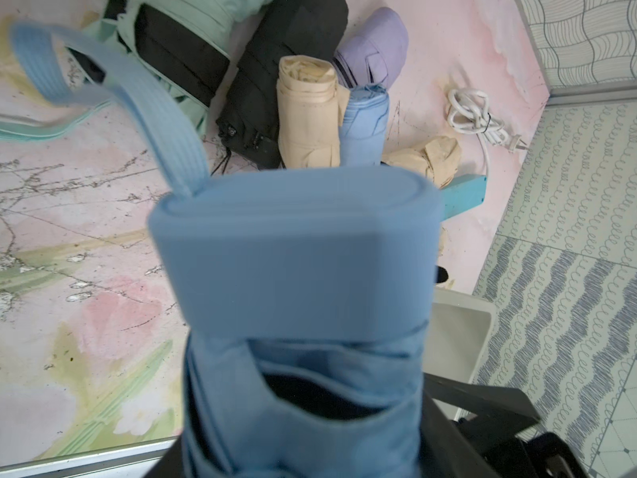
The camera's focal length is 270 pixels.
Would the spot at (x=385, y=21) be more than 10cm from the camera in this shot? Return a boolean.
true
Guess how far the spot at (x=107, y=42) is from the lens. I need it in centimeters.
Approximately 16.9cm.
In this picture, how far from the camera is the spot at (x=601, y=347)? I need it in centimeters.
The camera is 52.2cm from the spot at (x=601, y=347).
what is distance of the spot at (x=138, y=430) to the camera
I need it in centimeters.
Its depth is about 27.0cm.
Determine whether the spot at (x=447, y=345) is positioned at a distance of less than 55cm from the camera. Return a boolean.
true
